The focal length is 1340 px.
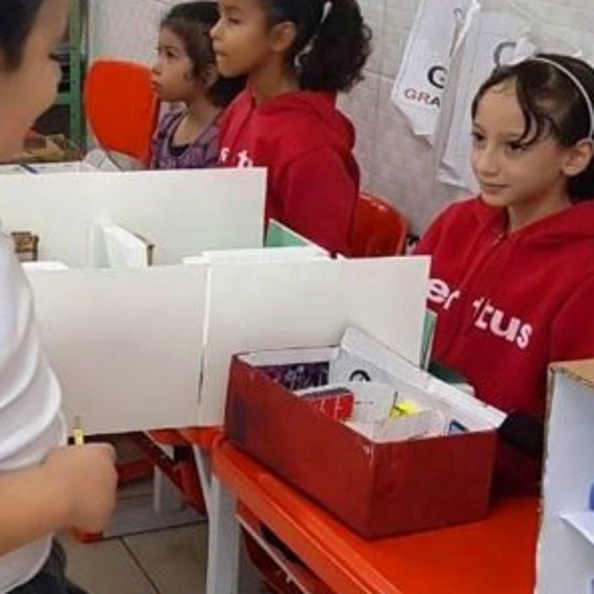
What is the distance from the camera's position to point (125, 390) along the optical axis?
1.58 metres

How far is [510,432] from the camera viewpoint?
152 cm

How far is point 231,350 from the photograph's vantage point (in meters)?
1.61

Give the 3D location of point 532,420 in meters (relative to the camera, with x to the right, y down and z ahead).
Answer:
(0.27, 0.14, 1.53)

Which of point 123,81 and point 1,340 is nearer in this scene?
point 1,340

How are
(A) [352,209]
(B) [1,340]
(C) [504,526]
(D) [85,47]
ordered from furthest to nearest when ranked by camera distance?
(D) [85,47], (A) [352,209], (C) [504,526], (B) [1,340]

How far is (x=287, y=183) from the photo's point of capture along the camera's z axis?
7.40 ft

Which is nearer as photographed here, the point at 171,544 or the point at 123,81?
the point at 171,544

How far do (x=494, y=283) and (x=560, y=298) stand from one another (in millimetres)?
120

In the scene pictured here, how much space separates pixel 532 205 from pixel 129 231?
23.5 inches

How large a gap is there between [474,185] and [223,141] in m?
0.54

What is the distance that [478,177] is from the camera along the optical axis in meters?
1.87

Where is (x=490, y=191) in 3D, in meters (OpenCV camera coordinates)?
(0.26, -0.14, 1.86)

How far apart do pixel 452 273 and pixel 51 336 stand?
2.23ft

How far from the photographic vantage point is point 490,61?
2081 mm

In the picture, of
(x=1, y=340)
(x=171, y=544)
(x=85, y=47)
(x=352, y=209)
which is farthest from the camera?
(x=85, y=47)

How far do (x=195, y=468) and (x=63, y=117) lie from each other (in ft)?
7.35

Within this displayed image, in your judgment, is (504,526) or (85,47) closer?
(504,526)

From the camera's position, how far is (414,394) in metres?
1.55

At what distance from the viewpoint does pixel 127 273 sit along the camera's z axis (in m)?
1.54

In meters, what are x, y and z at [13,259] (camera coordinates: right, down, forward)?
(-0.22, -0.03, 1.02)

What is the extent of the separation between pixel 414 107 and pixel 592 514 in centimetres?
126

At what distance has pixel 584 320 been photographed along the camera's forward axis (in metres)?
1.77
